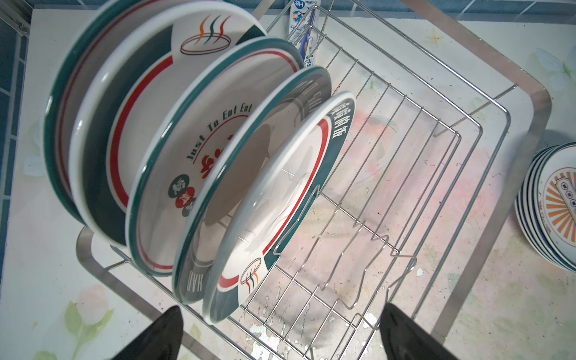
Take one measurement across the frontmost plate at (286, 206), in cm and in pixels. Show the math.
True size ≈ 16.1 cm
Edge pixels: (204, 317), (348, 92)
Apparent size = √((348 − 204)² + (317 − 92)²) = 267 px
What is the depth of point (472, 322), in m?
0.294
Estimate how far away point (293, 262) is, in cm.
28.6
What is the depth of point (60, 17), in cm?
30.9
